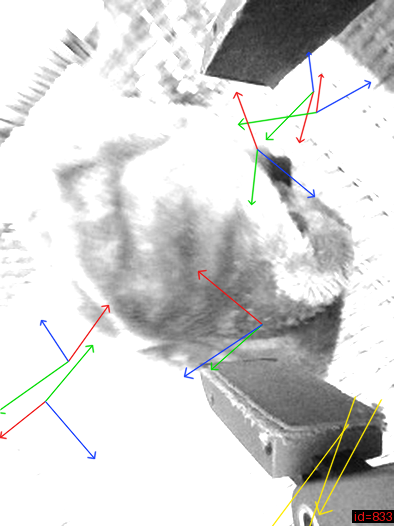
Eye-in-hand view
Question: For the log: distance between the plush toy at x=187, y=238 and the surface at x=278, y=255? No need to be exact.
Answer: About 3 cm.

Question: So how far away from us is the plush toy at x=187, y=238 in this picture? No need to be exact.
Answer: About 12 cm.

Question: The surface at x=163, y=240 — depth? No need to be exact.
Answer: About 12 cm.

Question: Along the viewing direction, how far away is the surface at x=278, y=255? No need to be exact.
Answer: About 12 cm.

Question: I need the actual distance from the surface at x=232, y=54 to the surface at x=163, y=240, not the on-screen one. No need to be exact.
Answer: About 6 cm.

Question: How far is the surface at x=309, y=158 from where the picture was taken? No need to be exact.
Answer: About 20 cm.

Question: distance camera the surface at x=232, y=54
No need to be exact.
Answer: About 9 cm.

